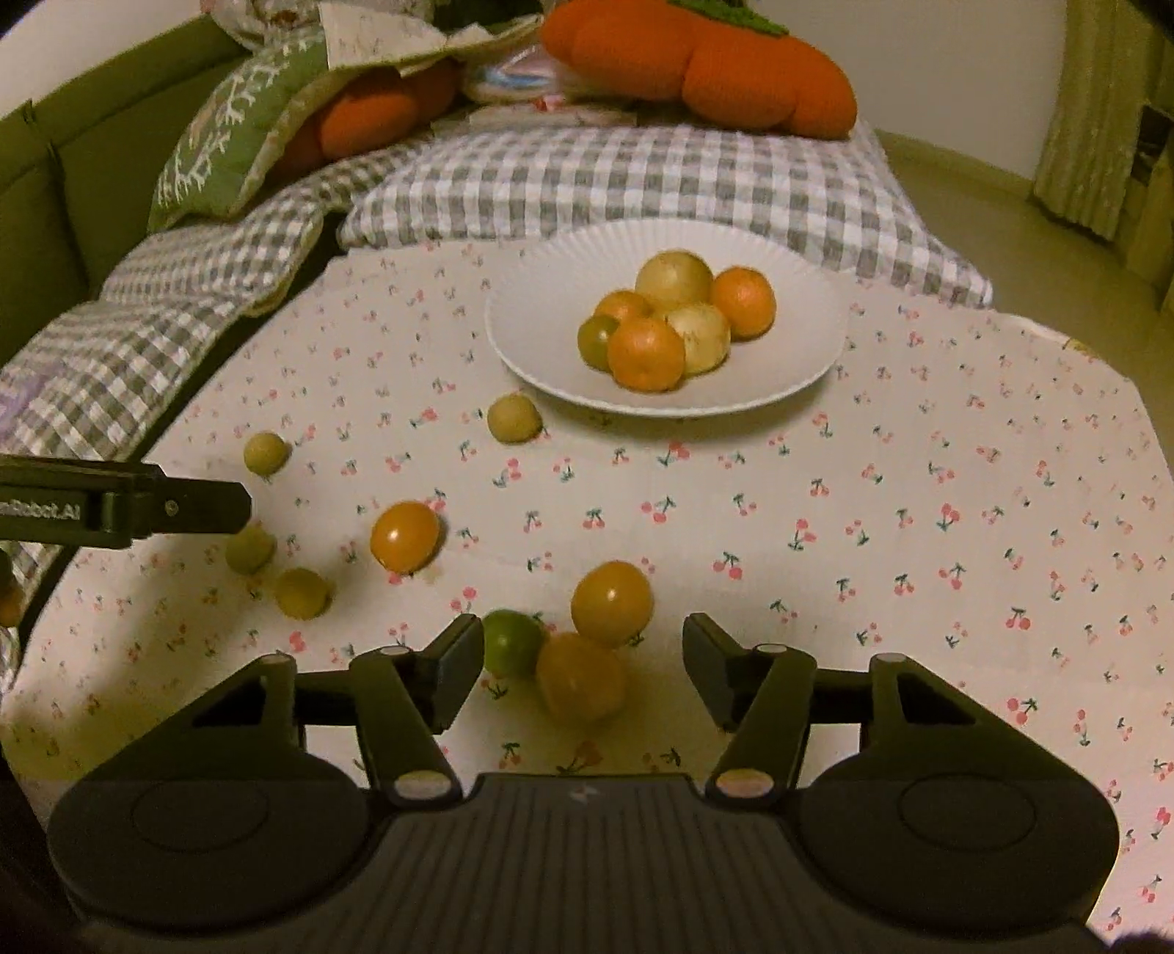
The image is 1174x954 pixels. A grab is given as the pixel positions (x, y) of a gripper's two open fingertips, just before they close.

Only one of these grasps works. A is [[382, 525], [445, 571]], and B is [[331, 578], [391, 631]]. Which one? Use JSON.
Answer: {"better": "A", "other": "misses"}

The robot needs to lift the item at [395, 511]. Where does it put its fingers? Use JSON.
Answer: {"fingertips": [[368, 587], [452, 507]]}

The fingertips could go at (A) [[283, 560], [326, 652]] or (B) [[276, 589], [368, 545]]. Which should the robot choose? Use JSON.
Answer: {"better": "A", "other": "slips"}

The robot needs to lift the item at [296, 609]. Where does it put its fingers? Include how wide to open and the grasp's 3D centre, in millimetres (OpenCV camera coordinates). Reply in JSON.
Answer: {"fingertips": [[277, 635], [338, 566]], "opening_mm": 49, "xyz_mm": [-139, 51, 248]}

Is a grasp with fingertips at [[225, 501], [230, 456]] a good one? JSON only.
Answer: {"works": false, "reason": "misses"}

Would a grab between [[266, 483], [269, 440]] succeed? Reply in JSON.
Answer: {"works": true}

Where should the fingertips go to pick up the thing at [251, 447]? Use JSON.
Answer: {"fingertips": [[236, 473], [302, 445]]}

